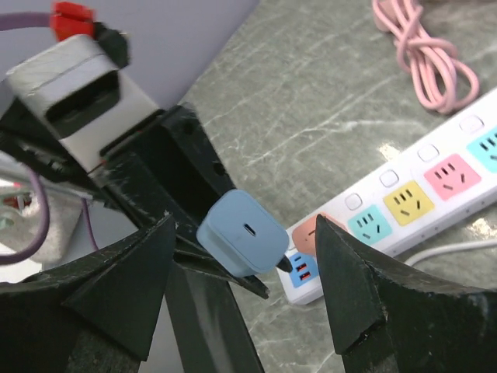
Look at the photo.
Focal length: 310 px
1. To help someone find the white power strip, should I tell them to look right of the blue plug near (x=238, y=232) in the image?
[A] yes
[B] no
A
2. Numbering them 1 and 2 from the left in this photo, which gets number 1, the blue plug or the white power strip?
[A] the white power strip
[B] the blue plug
B
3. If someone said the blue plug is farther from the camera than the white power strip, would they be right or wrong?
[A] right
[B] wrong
B
